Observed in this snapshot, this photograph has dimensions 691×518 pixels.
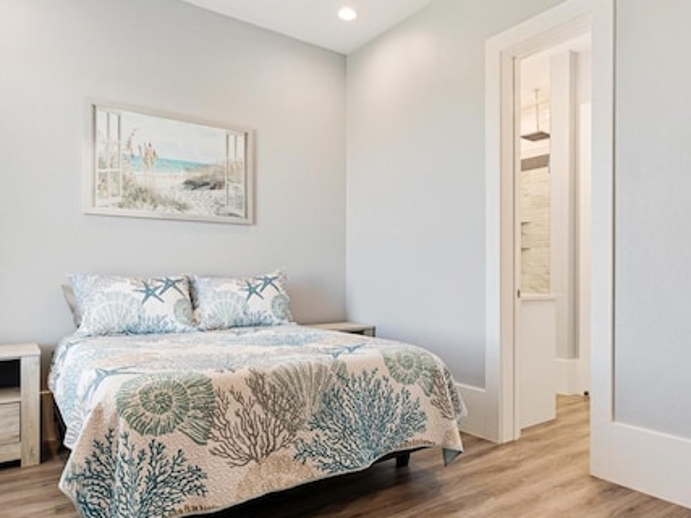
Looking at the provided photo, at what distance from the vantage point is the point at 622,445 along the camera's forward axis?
2.28 metres

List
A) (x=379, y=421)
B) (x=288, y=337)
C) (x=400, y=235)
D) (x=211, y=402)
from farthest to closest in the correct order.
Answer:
(x=400, y=235)
(x=288, y=337)
(x=379, y=421)
(x=211, y=402)

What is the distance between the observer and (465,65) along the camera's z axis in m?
3.26

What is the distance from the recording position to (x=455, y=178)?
3.29m

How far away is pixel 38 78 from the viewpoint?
3359 mm

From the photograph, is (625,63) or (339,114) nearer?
(625,63)

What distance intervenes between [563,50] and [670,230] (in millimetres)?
2615

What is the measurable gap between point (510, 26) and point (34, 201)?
114 inches

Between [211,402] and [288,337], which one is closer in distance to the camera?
[211,402]

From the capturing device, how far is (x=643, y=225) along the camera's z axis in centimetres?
224

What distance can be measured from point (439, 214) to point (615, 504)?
1952mm

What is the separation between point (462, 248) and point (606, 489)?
156 cm

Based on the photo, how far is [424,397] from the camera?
2.35 m

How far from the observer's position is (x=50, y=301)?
3.34 metres

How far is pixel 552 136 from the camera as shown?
4.33m

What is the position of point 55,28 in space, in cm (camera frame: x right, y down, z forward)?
(-169, -135, 342)

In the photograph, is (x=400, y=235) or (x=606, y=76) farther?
(x=400, y=235)

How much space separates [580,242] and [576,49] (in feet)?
5.13

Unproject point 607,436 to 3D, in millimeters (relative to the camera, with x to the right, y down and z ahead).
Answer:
(1235, 836, 2343)

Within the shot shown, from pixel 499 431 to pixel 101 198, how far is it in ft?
9.17

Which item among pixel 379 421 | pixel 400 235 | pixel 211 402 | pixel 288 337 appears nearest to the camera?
pixel 211 402

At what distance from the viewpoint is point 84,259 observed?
3453mm

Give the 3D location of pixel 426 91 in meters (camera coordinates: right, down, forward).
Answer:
(0.55, -1.12, 3.56)
